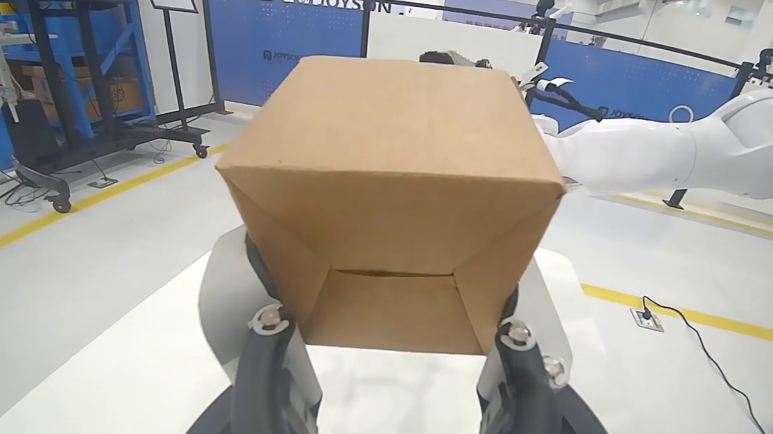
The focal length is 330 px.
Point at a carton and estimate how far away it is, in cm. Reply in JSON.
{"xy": [387, 177], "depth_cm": 7.8}
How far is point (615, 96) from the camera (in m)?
2.474
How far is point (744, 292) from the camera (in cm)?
176.8
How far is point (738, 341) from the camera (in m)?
1.433
